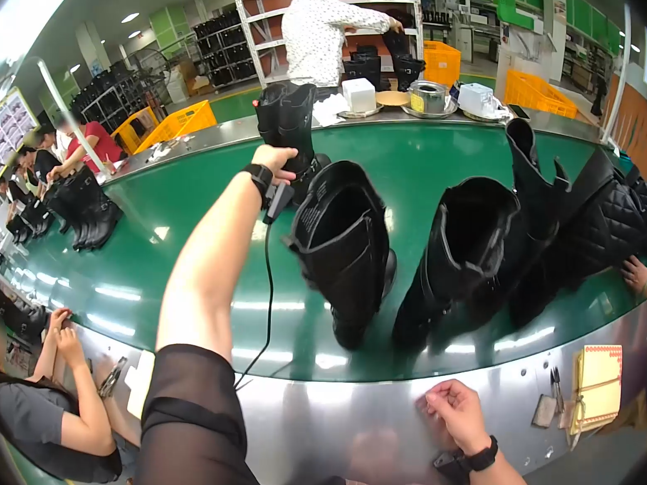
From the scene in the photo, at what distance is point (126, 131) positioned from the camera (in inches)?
83.96

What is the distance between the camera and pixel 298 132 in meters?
0.487

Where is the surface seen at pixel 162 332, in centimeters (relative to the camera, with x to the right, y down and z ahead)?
(-15.3, 8.7, 19.7)

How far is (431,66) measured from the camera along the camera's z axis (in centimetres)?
186.9

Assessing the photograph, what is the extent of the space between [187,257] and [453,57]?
107.25 inches

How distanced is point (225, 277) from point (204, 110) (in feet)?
5.604

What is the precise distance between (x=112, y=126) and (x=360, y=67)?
3540mm

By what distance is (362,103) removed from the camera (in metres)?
0.847

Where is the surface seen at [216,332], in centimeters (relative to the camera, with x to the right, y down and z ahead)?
(-10.6, 9.0, 22.6)

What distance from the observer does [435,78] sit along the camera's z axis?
6.563 ft

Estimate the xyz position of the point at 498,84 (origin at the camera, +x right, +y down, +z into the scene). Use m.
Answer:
(1.653, -1.465, 1.615)

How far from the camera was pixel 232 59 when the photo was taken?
12.032 feet

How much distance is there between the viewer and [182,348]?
187 millimetres

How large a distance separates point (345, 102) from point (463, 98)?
0.495 meters

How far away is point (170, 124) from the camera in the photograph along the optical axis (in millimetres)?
1614

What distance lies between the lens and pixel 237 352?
1.577ft
